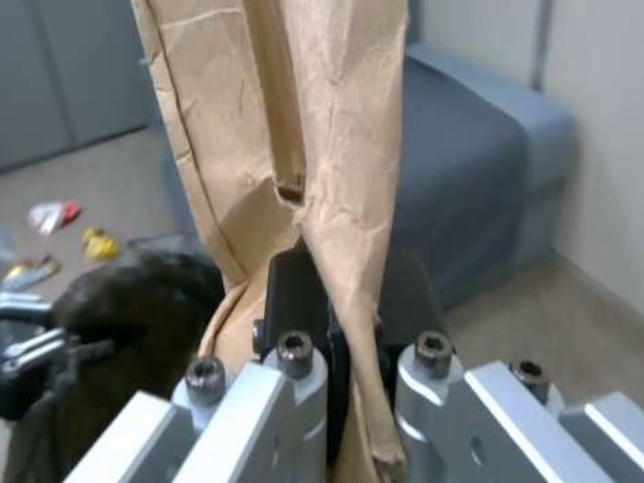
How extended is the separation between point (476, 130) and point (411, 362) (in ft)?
2.901

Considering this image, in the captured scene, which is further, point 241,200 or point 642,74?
point 642,74

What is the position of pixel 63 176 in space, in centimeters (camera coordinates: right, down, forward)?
(-104.6, -19.6, 176.3)

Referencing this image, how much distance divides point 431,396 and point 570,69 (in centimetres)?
102.9

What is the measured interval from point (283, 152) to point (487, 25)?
1109mm

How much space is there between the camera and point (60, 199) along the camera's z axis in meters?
1.628

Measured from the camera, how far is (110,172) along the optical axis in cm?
176.3

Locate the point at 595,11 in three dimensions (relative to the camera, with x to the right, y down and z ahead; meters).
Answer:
(0.523, -0.330, 0.873)

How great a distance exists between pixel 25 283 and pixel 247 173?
1.421 meters

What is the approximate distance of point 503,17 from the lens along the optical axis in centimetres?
106.8

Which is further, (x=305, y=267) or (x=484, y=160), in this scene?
(x=484, y=160)

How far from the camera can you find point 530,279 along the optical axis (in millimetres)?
1049

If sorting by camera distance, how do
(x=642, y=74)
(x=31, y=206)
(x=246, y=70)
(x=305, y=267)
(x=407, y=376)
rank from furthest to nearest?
(x=31, y=206), (x=642, y=74), (x=246, y=70), (x=305, y=267), (x=407, y=376)

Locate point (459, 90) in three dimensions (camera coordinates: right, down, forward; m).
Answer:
(0.326, -0.267, 1.070)

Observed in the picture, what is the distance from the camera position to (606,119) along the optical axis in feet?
2.965

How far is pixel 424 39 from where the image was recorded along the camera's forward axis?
1.340m

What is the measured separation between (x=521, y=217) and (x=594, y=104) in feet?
0.754

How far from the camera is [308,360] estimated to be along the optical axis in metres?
0.094

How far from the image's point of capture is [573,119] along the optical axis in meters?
0.919

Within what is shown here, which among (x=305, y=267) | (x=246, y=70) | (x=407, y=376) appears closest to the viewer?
(x=407, y=376)

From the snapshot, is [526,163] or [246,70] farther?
[526,163]

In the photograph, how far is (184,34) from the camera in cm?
16.7

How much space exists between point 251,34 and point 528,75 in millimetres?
1039
